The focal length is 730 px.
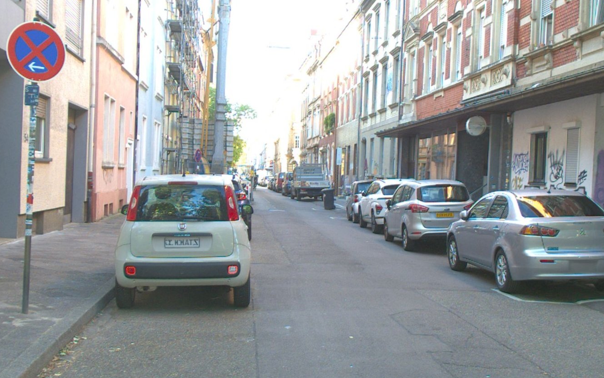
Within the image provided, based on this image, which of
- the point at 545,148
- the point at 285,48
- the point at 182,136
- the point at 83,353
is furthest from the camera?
the point at 182,136

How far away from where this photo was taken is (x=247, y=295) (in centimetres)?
866

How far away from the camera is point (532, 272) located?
1044 cm

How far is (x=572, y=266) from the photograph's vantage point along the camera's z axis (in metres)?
10.2

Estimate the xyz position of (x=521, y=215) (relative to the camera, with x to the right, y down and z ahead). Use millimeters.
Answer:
(3231, 364, 10851)

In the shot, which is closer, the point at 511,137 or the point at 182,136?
the point at 511,137

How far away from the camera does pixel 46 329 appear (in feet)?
22.4

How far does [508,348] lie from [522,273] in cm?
370

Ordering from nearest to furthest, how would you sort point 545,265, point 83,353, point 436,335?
point 83,353
point 436,335
point 545,265

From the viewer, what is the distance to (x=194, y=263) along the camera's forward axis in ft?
27.4

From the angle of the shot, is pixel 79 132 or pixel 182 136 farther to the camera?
pixel 182 136

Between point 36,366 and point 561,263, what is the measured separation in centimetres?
733

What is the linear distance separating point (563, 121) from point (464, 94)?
26.7 ft

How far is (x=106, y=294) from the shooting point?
8925 millimetres

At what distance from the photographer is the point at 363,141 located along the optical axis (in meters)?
47.5

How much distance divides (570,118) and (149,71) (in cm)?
2007

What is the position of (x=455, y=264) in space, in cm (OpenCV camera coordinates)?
(289, 135, 1381)

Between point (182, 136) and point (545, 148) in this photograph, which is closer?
point (545, 148)

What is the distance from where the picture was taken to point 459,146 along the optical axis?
25.5 m

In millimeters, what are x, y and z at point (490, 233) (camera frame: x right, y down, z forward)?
(3003, 678, 11686)

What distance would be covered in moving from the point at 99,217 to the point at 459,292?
41.8 feet

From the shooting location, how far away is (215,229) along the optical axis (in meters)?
8.45

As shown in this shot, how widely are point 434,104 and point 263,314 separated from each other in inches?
911
